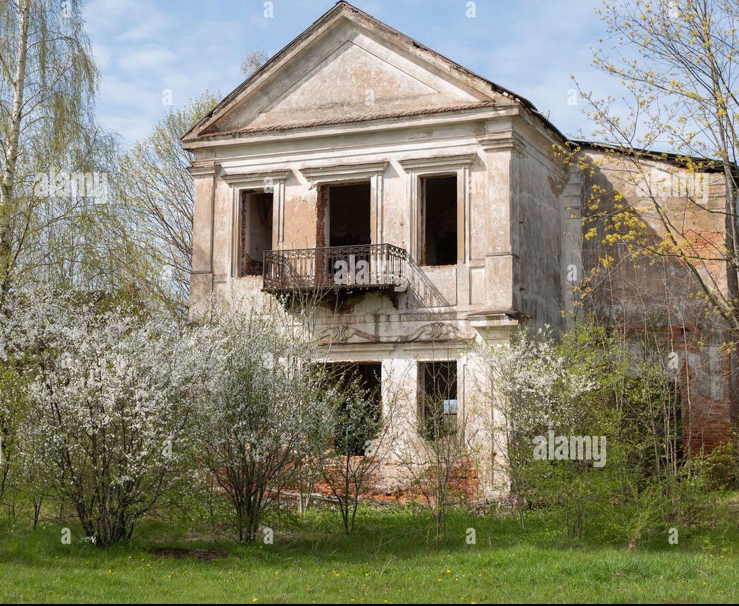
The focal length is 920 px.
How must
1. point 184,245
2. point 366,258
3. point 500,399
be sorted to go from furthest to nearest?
point 184,245 → point 366,258 → point 500,399

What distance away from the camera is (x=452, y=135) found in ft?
63.0

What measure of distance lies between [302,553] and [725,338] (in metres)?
11.0

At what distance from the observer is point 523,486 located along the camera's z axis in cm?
1480

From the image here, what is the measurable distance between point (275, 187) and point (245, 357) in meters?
6.91

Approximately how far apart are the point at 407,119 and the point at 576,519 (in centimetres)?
909

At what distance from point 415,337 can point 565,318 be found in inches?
161

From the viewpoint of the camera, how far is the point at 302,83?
68.2 feet

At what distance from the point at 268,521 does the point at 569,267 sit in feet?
31.9

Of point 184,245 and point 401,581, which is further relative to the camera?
point 184,245

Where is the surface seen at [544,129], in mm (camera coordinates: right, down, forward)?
(3840, -3804, 20270)

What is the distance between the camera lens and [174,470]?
1363 cm

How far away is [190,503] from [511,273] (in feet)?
25.9

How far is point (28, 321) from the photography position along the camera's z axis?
14193mm

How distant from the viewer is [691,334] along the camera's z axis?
781 inches

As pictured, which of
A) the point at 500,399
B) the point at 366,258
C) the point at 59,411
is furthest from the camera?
the point at 366,258

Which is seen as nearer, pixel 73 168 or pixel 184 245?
pixel 73 168

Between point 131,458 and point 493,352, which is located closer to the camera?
point 131,458

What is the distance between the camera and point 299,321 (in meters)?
19.2

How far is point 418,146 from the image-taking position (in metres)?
19.4

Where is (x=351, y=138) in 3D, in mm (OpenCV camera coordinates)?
(-380, -3555, 19961)

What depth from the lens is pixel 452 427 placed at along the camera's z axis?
50.5 feet

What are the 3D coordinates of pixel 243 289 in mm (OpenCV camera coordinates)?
(-2782, -292, 20441)
